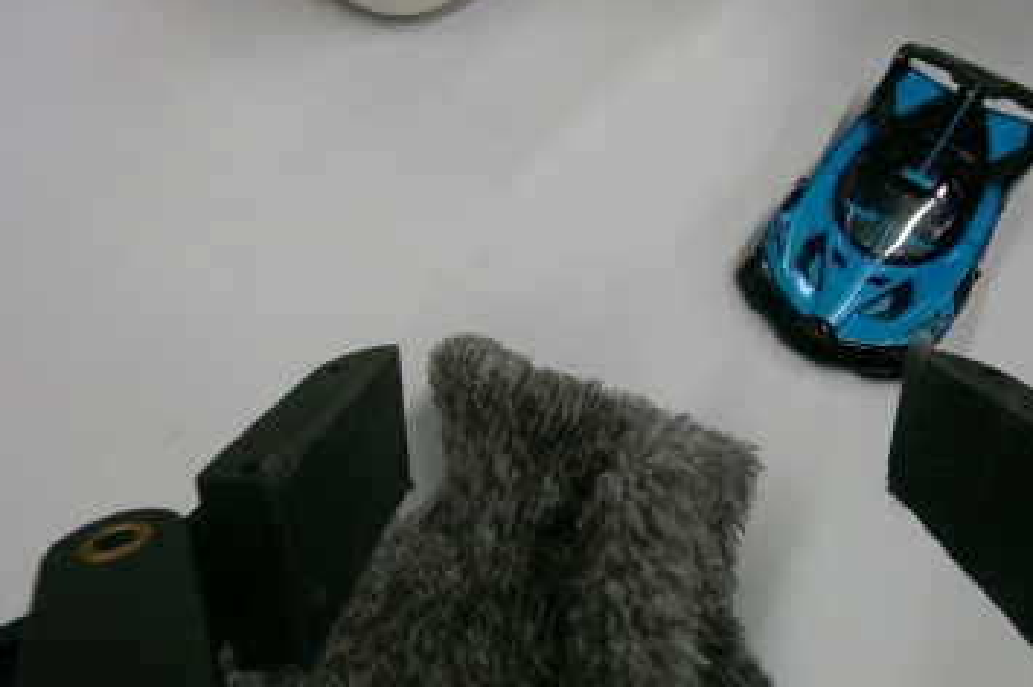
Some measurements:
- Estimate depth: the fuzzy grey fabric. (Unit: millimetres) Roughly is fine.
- 109 millimetres
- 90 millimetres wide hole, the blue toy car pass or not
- yes
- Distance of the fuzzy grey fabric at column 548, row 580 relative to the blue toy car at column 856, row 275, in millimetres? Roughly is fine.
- 147 millimetres
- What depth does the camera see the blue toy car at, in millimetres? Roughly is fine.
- 204 millimetres
